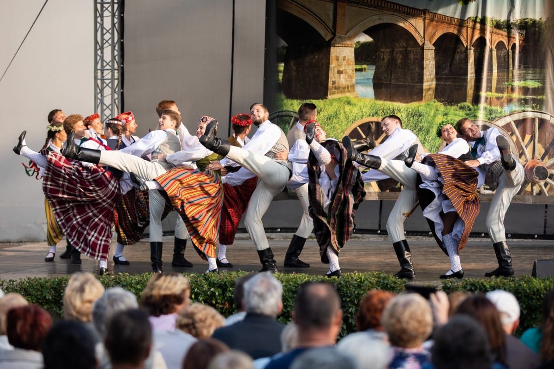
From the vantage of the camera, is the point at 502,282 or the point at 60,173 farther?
the point at 60,173

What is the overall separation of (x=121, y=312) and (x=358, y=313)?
1.72m

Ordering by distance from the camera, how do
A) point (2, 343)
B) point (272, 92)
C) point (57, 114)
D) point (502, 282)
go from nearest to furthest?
point (2, 343), point (502, 282), point (57, 114), point (272, 92)

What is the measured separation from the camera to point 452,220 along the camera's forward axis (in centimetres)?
1325

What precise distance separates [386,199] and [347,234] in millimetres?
6745

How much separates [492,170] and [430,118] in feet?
20.0

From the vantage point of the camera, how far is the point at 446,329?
516 cm

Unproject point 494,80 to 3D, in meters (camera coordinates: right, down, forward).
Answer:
(2.75, -1.32, 19.14)

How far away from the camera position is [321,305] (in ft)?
18.6

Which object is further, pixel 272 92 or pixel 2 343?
pixel 272 92

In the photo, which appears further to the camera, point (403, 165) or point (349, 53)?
point (349, 53)

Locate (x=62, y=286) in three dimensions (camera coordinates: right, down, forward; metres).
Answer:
(-1.64, 0.77, 11.53)

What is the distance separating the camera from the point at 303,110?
1425 centimetres

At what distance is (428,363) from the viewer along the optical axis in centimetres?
571

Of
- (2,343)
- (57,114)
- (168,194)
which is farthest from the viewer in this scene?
(57,114)

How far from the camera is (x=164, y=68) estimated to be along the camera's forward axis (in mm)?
19019

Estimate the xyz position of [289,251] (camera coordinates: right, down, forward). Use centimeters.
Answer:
(12, 66, 1486)

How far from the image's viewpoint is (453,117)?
763 inches

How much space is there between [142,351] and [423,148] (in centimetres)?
1010

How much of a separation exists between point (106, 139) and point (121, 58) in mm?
3279

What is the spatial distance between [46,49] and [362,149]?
267 inches

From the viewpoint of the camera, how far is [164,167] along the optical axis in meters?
14.0

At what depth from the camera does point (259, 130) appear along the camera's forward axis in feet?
45.3
